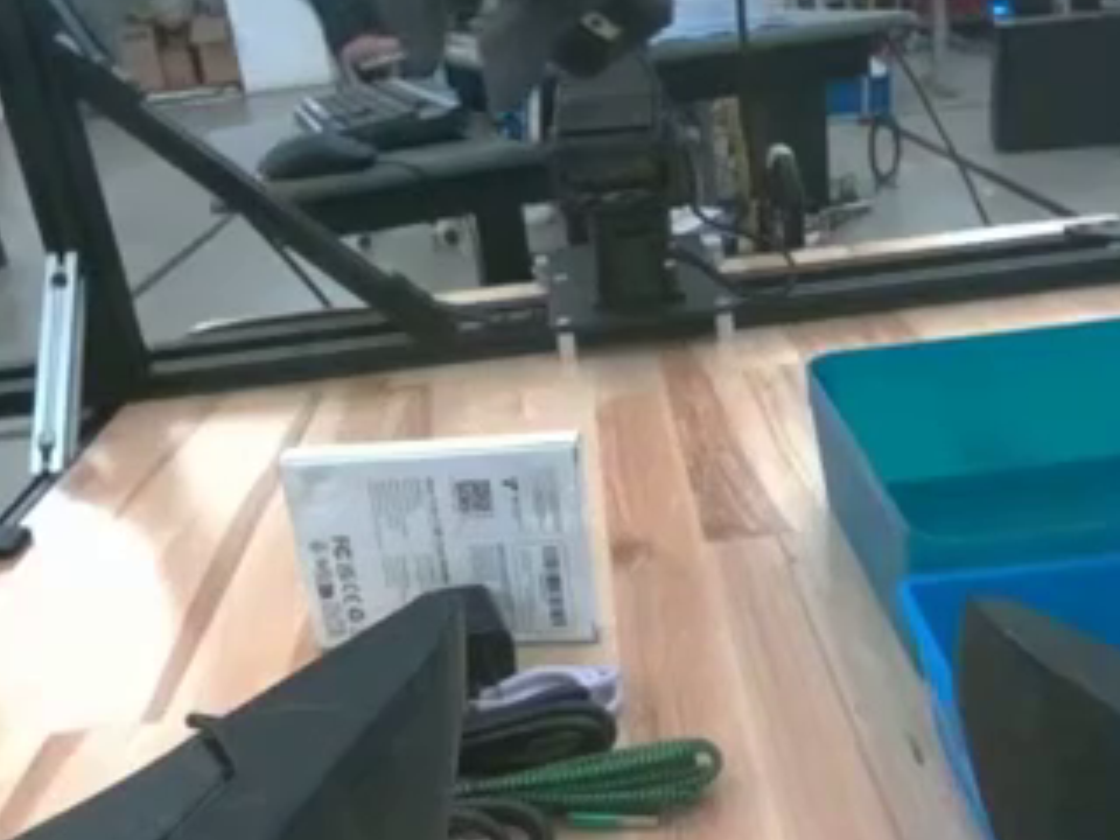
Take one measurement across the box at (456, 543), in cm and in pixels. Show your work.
Real size ≈ 11.5 cm
Endpoints: (300, 553), (586, 535)
Size in the image = √((586 − 300)² + (553 − 535)²) = 287 px
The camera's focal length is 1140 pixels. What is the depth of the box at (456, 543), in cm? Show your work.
Depth = focal length × real size ÷ size in the image = 1140 × 11.5 ÷ 287 = 45.7 cm
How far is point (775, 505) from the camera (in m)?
0.544
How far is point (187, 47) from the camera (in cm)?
386.5
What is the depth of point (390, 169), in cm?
116.9
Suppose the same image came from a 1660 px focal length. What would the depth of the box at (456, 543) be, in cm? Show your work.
Depth = focal length × real size ÷ size in the image = 1660 × 11.5 ÷ 287 = 66.5 cm
